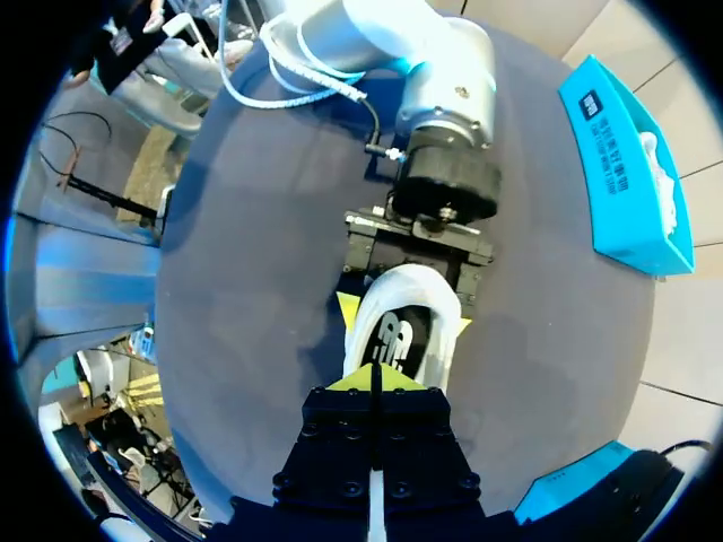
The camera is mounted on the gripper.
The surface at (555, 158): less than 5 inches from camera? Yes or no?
no

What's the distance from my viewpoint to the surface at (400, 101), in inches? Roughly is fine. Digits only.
10

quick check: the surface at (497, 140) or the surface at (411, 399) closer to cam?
surface at (411, 399)

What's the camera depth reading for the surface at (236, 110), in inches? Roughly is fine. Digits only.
10

